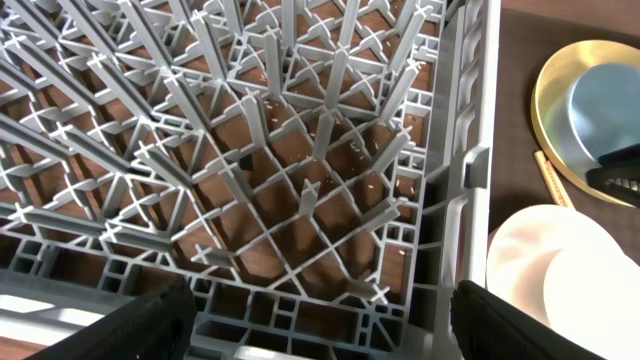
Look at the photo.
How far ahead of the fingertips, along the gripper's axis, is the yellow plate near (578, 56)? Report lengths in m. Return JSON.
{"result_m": 0.307}
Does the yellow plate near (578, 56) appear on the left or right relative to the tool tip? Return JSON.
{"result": "right"}
